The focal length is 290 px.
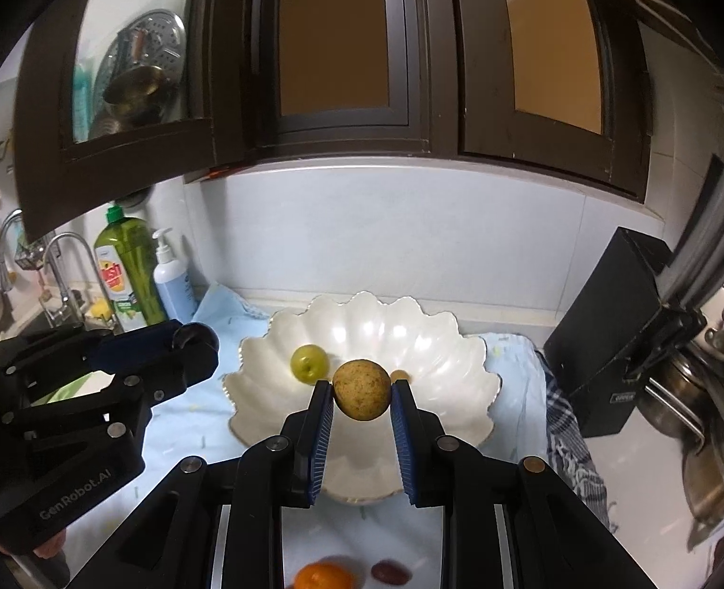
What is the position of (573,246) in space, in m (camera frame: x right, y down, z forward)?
(0.295, -0.071, 0.325)

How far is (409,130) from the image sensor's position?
423mm

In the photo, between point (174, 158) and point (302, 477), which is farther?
point (174, 158)

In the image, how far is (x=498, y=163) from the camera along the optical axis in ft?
1.157

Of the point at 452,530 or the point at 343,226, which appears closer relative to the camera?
the point at 452,530

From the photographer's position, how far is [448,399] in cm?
29.7

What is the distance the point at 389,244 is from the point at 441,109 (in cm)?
21.0

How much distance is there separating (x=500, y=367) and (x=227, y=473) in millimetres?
347

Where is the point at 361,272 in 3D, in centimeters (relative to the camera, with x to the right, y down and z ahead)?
(0.0, -3.1, 40.9)

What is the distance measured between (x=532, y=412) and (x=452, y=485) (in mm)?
295

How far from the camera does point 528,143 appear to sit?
32.7 cm

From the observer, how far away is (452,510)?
0.053 m

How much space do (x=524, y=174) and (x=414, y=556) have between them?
442 mm

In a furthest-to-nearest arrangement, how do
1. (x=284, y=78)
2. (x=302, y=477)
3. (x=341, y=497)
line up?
(x=284, y=78), (x=341, y=497), (x=302, y=477)

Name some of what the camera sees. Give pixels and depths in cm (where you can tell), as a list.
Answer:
- green fruit (308, 361): 32.3 cm
- bowl (452, 353): 33.3 cm
- sink tap (64, 289)
- pump bottle (170, 280): 39.2 cm
- dark red fruit (391, 572)
- light blue cloth (193, 409): 30.3 cm

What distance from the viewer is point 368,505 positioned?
8.34 inches

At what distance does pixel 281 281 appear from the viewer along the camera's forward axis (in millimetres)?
440

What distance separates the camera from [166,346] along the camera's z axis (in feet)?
0.420
